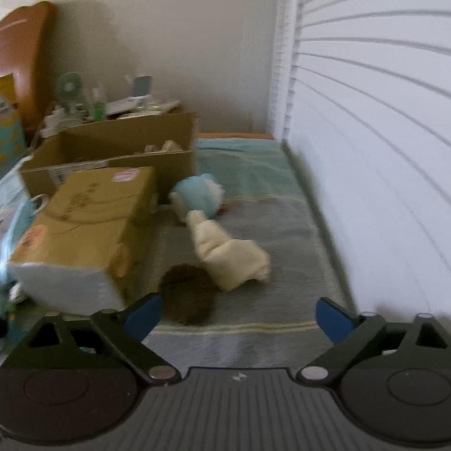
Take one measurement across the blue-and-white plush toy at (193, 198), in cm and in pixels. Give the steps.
Physical size ≈ 5.2 cm
Endpoints: (171, 203), (223, 192)
Apparent size = √((223 - 171)² + (203 - 192)²) = 53 px
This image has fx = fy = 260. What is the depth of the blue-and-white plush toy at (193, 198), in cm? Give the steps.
Distance from the camera = focal length · physical size / apparent size = 260 · 5.2 / 53 = 25.5 cm
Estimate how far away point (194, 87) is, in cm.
83.7
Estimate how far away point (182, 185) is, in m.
0.237
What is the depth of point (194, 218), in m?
0.197
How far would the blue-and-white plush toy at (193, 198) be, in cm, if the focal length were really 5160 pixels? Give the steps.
Distance from the camera = focal length · physical size / apparent size = 5160 · 5.2 / 53 = 506.3 cm
